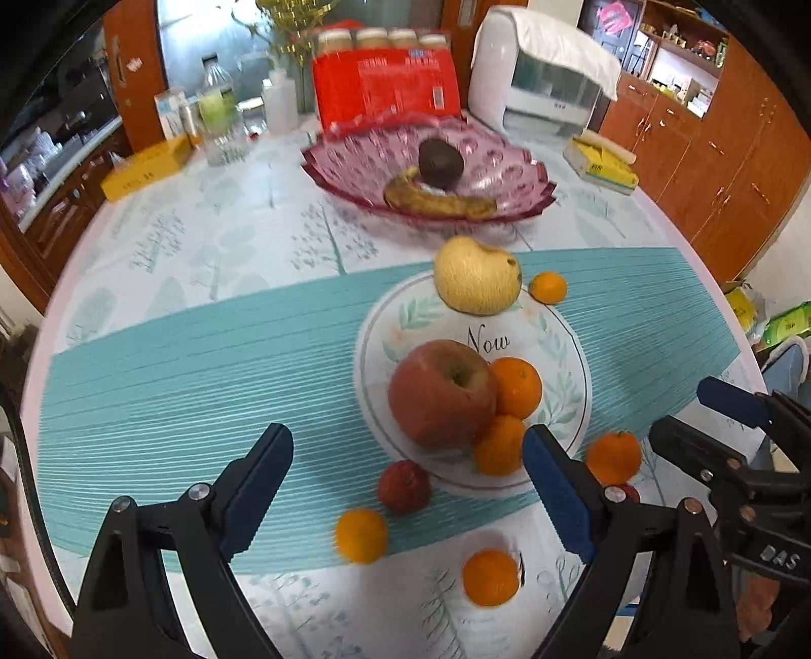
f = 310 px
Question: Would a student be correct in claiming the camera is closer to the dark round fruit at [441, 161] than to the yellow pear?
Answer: no

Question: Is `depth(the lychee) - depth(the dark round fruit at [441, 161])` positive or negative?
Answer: negative

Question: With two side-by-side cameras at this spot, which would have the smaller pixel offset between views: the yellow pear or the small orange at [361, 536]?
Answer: the yellow pear

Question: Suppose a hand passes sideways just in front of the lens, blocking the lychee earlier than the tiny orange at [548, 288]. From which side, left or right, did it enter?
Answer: left

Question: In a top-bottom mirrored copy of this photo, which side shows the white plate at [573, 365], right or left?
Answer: right

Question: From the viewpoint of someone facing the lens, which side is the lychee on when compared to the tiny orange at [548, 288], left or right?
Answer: right

